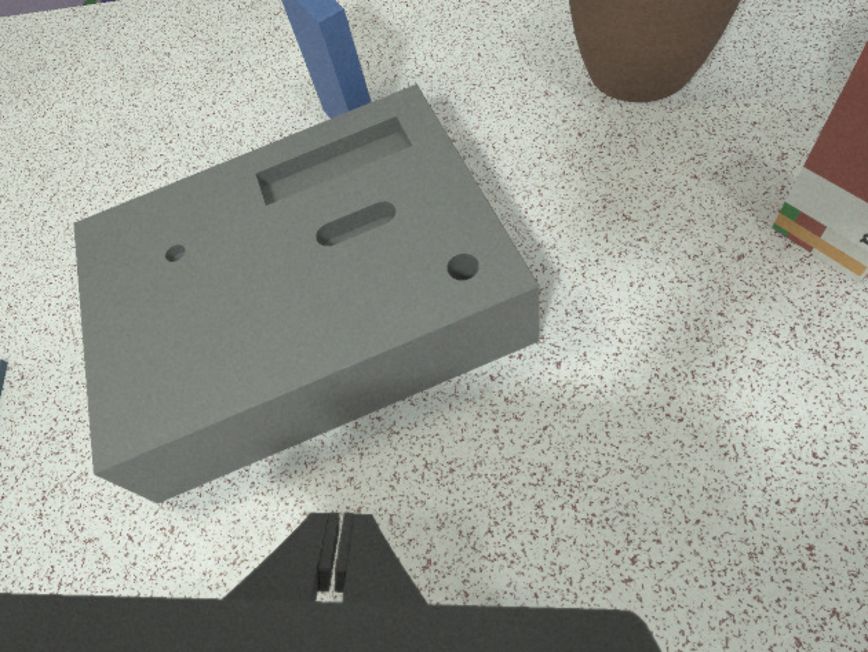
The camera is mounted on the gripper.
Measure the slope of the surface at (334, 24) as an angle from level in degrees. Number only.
89
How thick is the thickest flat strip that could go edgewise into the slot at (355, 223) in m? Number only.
0.01
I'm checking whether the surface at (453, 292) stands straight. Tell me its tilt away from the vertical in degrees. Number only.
90
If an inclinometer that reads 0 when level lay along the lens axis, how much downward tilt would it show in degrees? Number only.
60
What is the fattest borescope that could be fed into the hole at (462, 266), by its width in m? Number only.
0.01
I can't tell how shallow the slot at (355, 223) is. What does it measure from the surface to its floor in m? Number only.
0.01
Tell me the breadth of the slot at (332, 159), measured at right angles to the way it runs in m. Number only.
0.02
